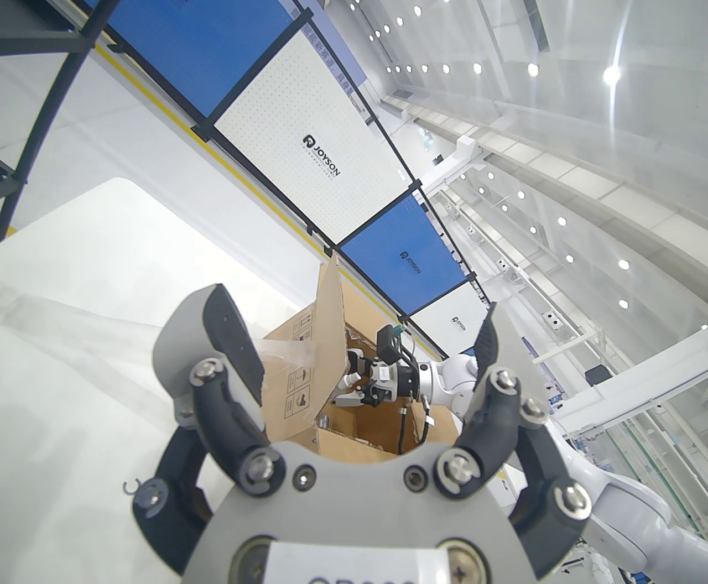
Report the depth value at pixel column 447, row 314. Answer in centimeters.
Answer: 362.0 centimeters
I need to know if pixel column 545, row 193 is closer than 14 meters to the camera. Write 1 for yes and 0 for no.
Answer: 1
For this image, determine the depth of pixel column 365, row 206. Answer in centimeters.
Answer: 256.1 centimeters
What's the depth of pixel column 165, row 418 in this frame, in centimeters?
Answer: 33.7 centimeters
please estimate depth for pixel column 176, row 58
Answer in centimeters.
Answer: 169.3 centimeters
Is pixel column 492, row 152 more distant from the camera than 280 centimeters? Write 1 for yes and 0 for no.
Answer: 1
